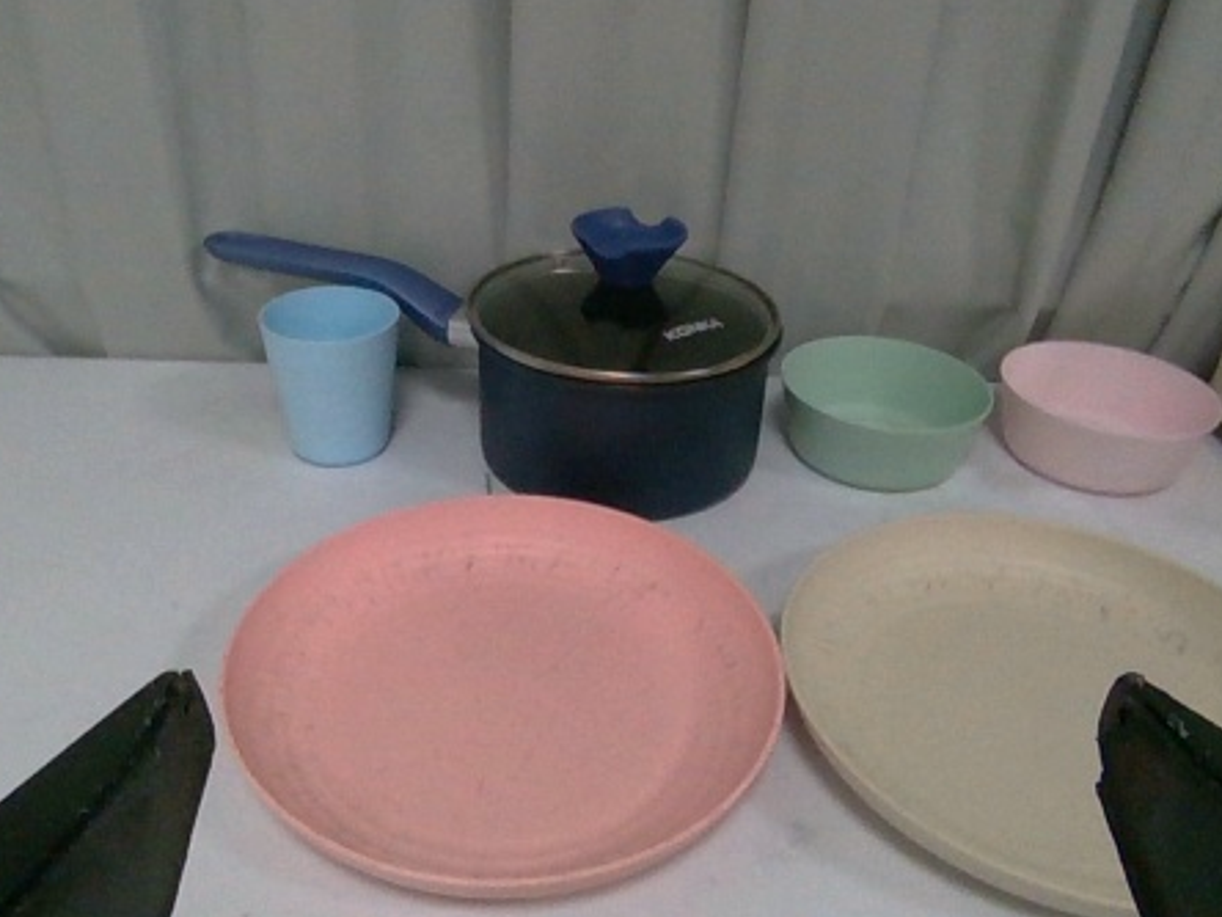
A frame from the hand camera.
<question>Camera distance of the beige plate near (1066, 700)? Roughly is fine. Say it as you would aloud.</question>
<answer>Four hundred sixty-two millimetres.</answer>
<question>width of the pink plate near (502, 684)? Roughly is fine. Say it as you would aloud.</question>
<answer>Two hundred nineteen millimetres.</answer>
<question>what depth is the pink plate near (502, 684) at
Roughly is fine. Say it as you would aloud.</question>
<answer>Four hundred sixty-seven millimetres.</answer>
